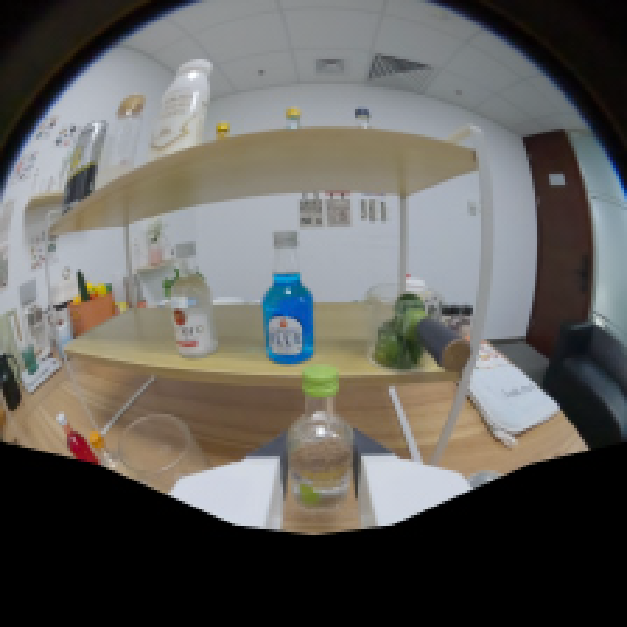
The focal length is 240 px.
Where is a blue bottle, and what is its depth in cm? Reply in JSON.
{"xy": [289, 306], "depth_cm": 17.2}
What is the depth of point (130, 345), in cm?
21.3
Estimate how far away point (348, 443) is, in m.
0.105
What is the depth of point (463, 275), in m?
1.930
